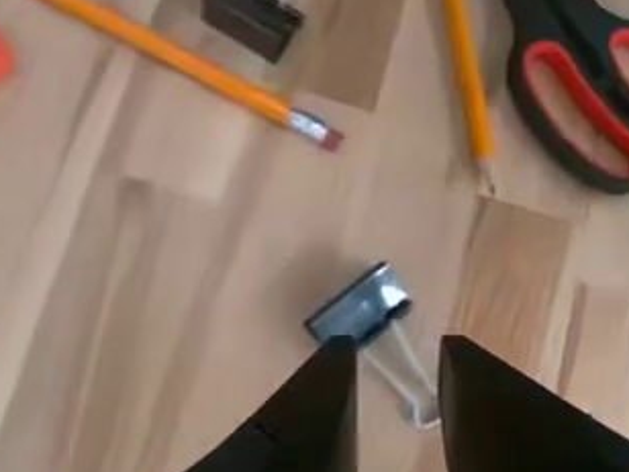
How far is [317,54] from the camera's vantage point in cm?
24.5

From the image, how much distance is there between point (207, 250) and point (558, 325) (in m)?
0.126

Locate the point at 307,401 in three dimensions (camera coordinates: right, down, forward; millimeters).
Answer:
(-1, 20, 79)

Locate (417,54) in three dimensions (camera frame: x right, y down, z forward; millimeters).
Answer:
(39, -68, 249)

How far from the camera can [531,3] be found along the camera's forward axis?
25.1 centimetres

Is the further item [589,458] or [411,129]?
[411,129]

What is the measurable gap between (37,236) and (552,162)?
0.601 ft

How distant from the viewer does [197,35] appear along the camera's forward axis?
0.241 metres

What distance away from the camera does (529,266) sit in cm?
23.5

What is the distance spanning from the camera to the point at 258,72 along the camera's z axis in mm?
241

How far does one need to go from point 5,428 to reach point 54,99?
10.9cm

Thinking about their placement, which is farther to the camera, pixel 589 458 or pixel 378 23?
pixel 378 23

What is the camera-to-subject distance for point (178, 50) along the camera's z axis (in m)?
0.234

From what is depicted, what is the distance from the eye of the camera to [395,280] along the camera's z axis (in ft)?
0.736

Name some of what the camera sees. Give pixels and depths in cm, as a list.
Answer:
- orange-handled scissors [576,29]: 25.0 cm
- grey clip [364,311]: 21.9 cm

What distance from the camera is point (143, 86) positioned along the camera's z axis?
235 millimetres

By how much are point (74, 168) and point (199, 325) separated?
6.8 centimetres

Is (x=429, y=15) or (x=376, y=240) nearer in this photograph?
(x=376, y=240)
